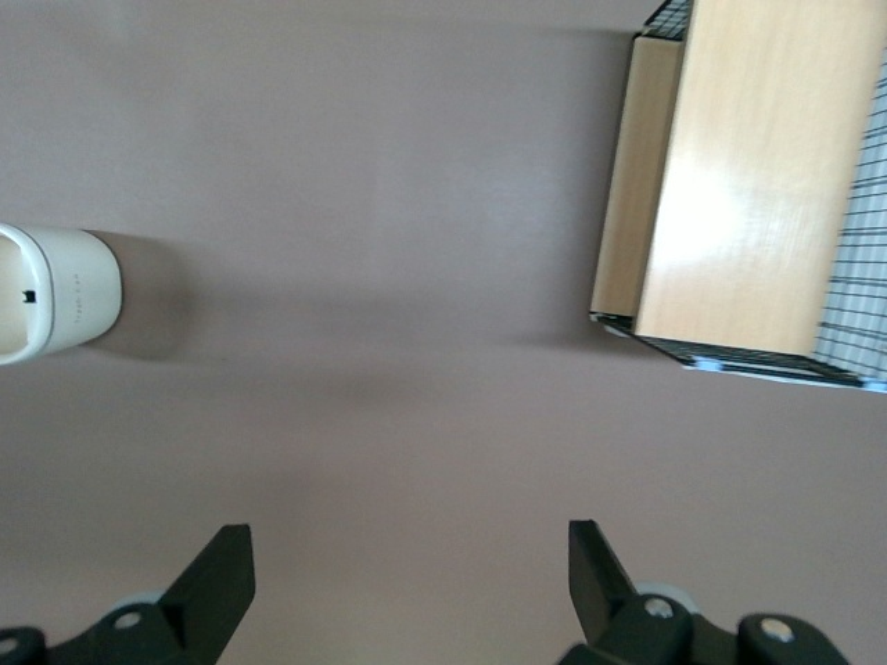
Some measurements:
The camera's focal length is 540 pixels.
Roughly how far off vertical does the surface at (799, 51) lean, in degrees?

90 degrees

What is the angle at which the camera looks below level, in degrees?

80 degrees

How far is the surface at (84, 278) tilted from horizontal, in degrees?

86 degrees

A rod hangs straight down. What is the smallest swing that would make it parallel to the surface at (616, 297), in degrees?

59 degrees

